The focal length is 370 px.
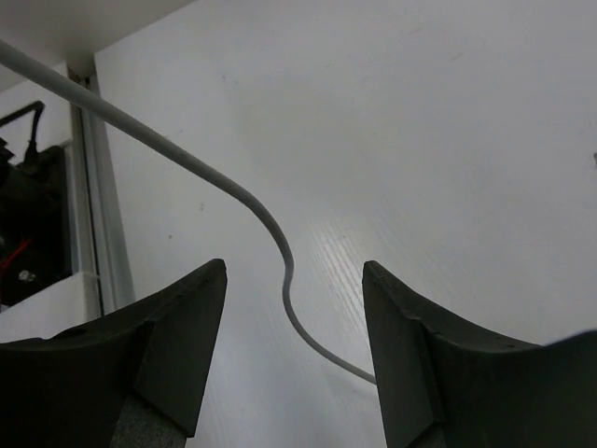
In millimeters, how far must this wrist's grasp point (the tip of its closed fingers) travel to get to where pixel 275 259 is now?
158

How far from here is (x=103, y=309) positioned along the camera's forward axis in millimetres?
332

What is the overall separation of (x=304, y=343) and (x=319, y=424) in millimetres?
53

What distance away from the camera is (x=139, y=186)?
39.0 centimetres

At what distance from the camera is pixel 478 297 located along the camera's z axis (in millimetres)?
252

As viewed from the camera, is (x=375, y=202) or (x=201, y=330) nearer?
(x=201, y=330)

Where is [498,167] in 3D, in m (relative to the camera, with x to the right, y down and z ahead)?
(0.157, -0.044, 0.297)

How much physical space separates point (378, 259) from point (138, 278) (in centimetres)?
21.4

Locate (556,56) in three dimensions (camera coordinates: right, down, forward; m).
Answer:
(0.234, -0.155, 0.339)

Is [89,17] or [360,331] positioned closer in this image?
[360,331]

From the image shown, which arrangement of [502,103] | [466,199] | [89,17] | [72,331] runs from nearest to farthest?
1. [72,331]
2. [466,199]
3. [502,103]
4. [89,17]

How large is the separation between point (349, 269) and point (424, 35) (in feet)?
0.926

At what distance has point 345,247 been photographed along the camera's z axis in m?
0.296

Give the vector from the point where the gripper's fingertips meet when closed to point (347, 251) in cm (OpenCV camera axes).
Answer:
(3.8, 0.5, 14.4)

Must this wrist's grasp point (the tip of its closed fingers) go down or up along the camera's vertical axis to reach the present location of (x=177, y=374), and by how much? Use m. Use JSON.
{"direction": "down", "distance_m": 0.021}

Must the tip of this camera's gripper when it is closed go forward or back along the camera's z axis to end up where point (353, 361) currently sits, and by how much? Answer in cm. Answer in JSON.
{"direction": "forward", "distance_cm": 10.2}

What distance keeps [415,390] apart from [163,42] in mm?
586

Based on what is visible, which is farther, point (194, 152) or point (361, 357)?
point (194, 152)

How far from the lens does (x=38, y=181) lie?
1.376 feet

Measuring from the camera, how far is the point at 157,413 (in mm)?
82

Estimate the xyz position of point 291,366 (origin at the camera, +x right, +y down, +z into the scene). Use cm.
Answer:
(-1.1, 10.3, 25.9)

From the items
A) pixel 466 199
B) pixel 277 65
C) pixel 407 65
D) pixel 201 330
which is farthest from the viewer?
pixel 277 65

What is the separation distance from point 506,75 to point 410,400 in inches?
14.15

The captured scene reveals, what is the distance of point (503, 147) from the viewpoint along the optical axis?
12.04 inches

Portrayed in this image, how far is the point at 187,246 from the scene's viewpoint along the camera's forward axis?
33.4cm

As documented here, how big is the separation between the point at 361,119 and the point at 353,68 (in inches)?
3.07

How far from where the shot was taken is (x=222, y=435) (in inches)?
9.76
